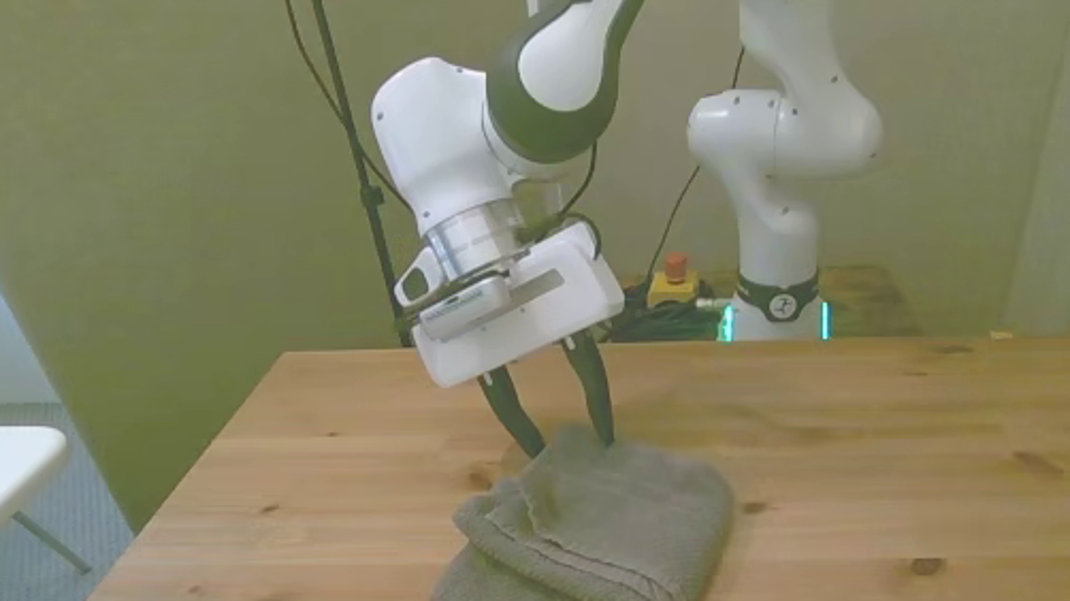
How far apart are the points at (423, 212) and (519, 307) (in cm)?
10.9
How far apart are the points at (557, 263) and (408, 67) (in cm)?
19.5
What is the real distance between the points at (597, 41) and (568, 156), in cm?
8.7
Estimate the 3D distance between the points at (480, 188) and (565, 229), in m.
0.08
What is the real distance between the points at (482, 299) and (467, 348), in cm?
4.8
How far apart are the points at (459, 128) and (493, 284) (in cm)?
12.7
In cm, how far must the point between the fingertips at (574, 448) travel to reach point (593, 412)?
5.0
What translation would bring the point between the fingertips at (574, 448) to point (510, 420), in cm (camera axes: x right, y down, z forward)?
-5.8, -2.5, 0.4
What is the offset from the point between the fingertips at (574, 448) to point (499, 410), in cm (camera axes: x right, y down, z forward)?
-6.8, -3.4, 0.5
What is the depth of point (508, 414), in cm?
75.6
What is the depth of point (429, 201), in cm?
68.4
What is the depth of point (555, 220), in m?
0.69
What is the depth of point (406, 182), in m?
0.69
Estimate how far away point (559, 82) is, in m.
0.61
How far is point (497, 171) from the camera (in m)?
0.71
